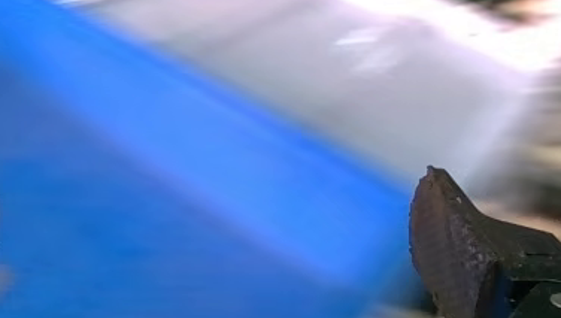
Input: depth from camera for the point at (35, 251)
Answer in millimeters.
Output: 301 millimeters
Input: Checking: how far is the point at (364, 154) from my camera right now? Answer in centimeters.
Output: 45.7 centimeters
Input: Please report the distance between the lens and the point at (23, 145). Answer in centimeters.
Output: 36.0 centimeters
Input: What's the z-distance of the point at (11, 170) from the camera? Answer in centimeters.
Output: 34.0 centimeters
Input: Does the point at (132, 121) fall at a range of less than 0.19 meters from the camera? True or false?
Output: false
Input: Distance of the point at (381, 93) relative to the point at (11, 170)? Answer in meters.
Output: 0.299 meters
